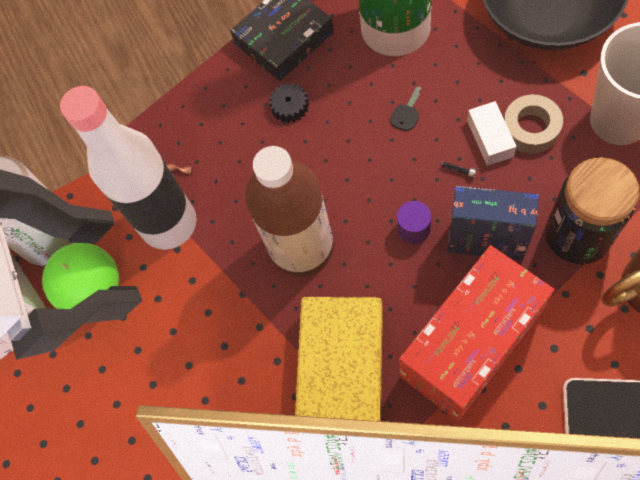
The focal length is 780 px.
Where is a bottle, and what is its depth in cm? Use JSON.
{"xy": [289, 213], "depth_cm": 63.7}
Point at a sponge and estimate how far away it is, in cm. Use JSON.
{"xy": [340, 358], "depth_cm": 69.1}
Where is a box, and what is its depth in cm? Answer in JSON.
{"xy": [282, 34], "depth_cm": 83.6}
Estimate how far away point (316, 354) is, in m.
0.69
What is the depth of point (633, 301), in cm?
70.7
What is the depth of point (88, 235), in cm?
49.4
